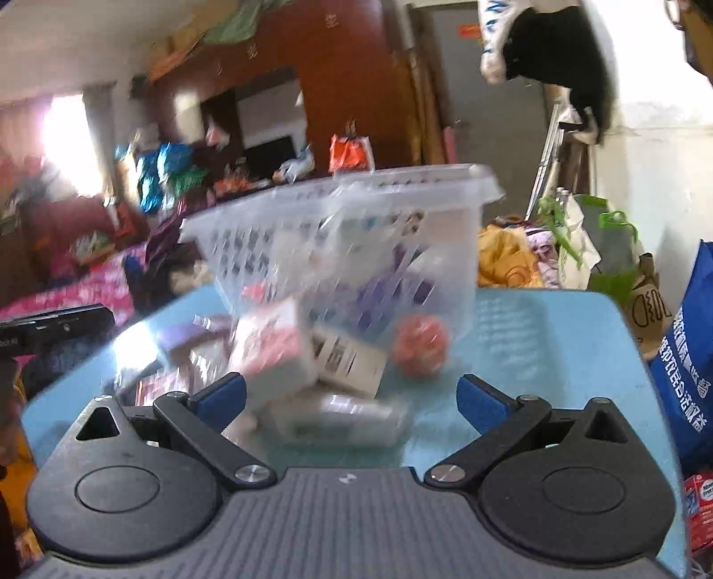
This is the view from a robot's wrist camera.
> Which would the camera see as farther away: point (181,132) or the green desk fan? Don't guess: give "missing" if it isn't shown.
missing
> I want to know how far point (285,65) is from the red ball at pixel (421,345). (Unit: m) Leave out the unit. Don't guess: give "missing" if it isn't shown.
2.845
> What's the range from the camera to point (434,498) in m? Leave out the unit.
0.050
